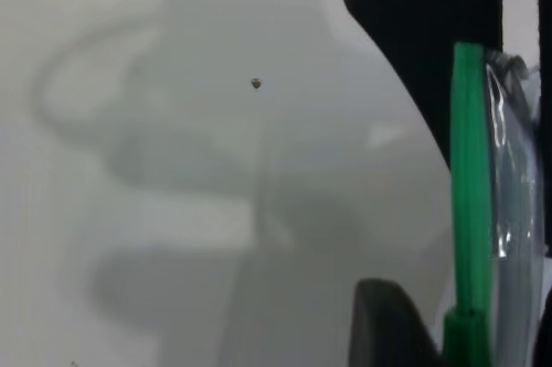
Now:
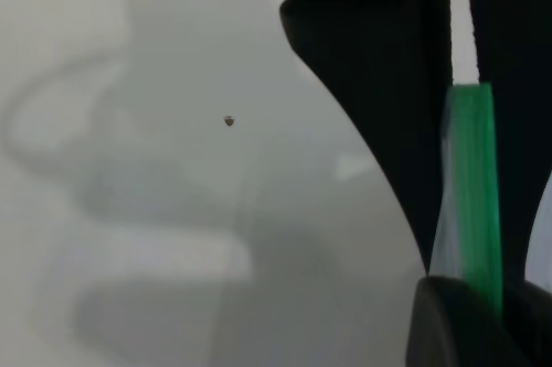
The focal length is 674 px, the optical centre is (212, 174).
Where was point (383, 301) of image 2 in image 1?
[402, 271]
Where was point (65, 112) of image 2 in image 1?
[92, 75]
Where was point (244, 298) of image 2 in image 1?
[264, 263]
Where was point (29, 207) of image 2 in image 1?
[55, 168]
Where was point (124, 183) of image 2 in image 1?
[148, 147]
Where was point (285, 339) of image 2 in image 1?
[303, 305]
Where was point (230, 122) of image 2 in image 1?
[256, 85]
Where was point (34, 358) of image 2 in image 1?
[58, 315]
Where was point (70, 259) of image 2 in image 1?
[94, 220]
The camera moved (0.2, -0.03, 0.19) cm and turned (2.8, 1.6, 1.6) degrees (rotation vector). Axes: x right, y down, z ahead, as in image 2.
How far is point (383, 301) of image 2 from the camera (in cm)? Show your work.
Match in image 1: (402, 271)
Lens distortion: small
With the camera's turn undone = (402, 271) rotated by (-2.8, -1.6, -1.6) degrees = (386, 299)
Shift in x = 386 − 383 = 3 px, too small to triangulate
Depth ≈ 29.6 cm
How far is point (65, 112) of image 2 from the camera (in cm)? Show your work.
Match in image 1: (92, 75)
Lens distortion: small
With the camera's turn undone = (92, 75) rotated by (-2.8, -1.6, -1.6) degrees = (71, 112)
Shift in x = 71 − 65 = 6 px, too small to triangulate
Depth ≈ 30.4 cm
